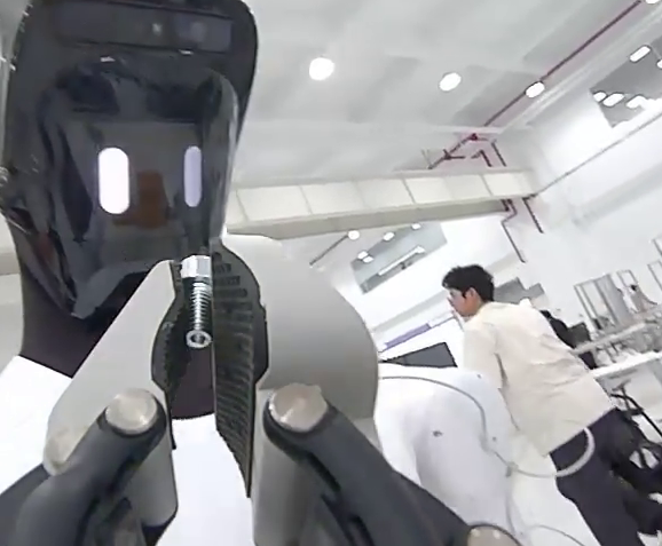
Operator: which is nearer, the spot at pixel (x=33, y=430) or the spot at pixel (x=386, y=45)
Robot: the spot at pixel (x=33, y=430)
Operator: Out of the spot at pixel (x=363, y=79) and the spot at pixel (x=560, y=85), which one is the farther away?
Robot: the spot at pixel (x=560, y=85)
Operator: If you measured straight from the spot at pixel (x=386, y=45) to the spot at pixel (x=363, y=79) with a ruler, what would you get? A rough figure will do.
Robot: roughly 0.5 meters
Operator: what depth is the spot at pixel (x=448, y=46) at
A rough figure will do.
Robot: roughly 6.3 meters
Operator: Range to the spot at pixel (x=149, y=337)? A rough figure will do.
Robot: roughly 0.1 meters
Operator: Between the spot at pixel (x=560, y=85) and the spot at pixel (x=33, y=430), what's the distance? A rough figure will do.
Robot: roughly 8.6 meters
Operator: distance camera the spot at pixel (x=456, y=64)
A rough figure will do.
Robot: roughly 6.6 meters
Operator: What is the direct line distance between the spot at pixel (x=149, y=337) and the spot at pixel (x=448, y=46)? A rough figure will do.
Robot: roughly 6.8 meters
